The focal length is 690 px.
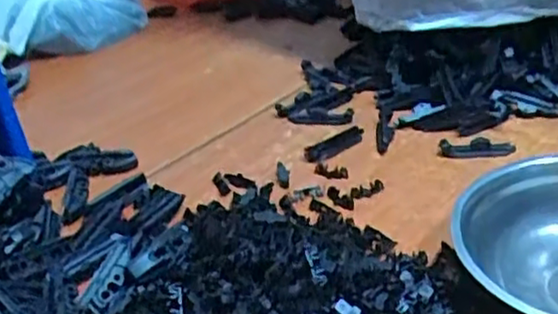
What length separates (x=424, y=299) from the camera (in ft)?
1.632

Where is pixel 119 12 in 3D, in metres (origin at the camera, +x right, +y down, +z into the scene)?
(-0.259, -0.235, 1.128)

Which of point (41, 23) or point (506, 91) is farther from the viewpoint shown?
point (41, 23)

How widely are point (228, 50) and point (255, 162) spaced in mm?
324

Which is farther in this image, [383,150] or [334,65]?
[334,65]

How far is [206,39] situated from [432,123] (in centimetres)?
44.7

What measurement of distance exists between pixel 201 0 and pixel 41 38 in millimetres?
317

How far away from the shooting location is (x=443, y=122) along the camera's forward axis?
759mm

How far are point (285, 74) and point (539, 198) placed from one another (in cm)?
45.5

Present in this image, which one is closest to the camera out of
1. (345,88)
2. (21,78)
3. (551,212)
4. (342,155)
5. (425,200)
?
(551,212)

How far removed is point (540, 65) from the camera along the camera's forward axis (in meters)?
0.783

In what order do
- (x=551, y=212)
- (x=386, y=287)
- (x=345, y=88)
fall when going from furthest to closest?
(x=345, y=88), (x=551, y=212), (x=386, y=287)

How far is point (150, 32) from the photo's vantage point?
45.29 inches

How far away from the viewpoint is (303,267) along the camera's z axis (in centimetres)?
50.5

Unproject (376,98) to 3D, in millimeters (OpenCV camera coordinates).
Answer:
(117, -70, 820)

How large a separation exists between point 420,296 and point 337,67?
18.37 inches

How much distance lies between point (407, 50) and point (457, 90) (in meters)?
0.091

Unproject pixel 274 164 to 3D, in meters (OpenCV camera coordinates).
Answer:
(-0.004, 0.008, 0.728)

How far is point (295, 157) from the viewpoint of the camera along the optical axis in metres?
0.735

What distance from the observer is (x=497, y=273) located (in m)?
0.537

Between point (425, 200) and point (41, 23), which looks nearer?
point (425, 200)

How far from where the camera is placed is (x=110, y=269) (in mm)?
556

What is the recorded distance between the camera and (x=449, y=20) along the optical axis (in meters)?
0.774
